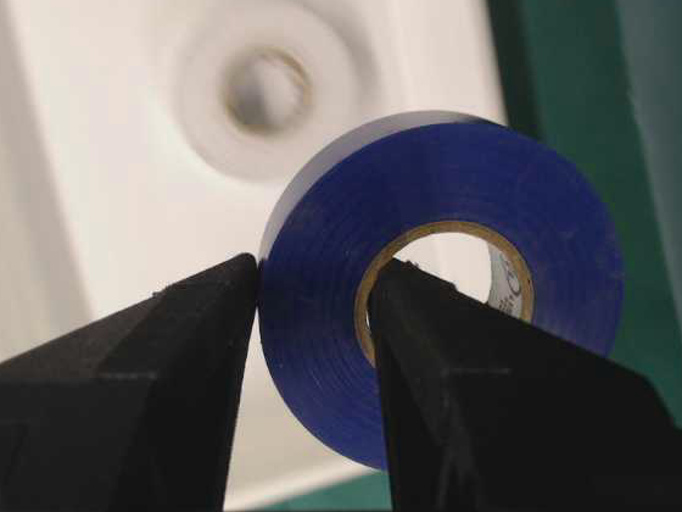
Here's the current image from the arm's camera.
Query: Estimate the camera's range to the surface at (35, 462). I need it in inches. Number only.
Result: 3.0
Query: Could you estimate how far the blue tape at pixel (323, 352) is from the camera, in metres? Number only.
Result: 0.149
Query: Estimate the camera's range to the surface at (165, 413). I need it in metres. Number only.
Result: 0.096
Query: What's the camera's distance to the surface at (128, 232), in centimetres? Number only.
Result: 34.0
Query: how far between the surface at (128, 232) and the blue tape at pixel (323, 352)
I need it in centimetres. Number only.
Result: 21.2
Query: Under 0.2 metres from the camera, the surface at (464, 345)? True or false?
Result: true
